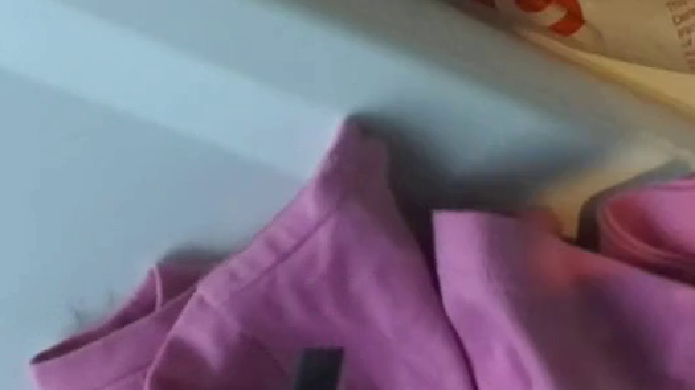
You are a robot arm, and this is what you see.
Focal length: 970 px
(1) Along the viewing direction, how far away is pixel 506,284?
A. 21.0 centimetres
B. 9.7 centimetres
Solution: A.
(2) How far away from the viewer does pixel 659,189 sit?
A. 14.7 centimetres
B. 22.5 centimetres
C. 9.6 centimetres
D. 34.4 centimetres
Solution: B.
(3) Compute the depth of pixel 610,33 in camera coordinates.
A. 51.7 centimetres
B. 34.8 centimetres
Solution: B.
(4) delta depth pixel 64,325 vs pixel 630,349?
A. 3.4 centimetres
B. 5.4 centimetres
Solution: A.
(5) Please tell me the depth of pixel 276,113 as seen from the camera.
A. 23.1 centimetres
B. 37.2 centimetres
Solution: A.
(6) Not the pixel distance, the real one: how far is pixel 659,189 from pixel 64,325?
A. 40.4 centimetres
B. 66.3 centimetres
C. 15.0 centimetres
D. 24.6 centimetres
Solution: C.
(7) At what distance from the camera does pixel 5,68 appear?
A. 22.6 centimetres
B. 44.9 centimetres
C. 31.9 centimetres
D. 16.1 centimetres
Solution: A.
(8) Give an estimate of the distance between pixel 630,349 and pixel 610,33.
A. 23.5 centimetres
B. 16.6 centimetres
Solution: B.
